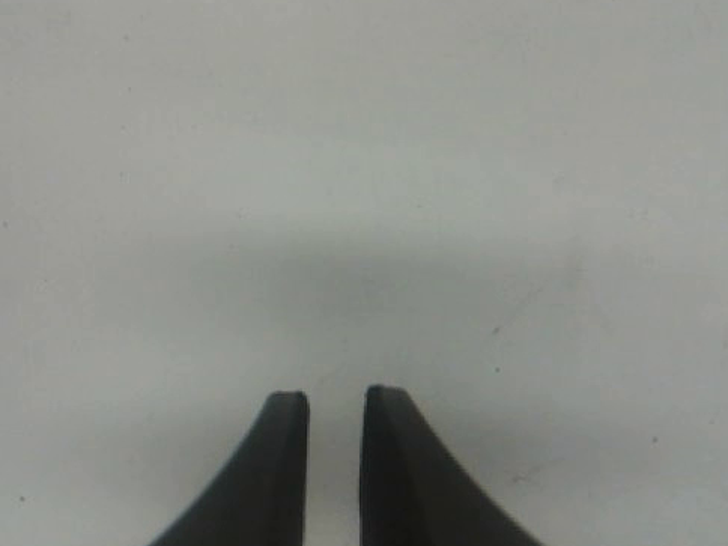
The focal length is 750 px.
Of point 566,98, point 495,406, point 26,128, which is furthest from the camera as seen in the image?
point 495,406

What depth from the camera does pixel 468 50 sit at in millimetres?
240

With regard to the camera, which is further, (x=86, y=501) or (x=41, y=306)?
(x=86, y=501)

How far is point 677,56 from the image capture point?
0.250m

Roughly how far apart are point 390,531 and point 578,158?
188mm

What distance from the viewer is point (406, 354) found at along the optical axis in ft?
0.869

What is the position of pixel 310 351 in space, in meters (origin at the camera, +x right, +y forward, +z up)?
(-0.019, 0.260, -0.027)

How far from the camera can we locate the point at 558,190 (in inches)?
10.09

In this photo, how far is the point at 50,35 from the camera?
0.728 feet

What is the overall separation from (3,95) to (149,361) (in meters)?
0.096

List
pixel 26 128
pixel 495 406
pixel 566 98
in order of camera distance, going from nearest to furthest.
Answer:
1. pixel 26 128
2. pixel 566 98
3. pixel 495 406

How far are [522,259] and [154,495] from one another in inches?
6.04

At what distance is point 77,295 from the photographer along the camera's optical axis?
244mm

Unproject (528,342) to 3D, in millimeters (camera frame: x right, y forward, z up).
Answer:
(58, 270, -24)

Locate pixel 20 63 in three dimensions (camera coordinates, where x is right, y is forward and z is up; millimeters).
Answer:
(-104, 223, 63)

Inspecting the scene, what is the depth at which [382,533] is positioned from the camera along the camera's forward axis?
10.0cm

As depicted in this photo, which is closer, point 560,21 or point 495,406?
point 560,21

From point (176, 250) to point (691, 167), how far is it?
175mm

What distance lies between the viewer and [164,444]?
0.262 meters

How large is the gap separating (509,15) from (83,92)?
0.444 feet

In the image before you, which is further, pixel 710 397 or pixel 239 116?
pixel 710 397

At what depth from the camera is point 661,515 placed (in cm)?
29.6
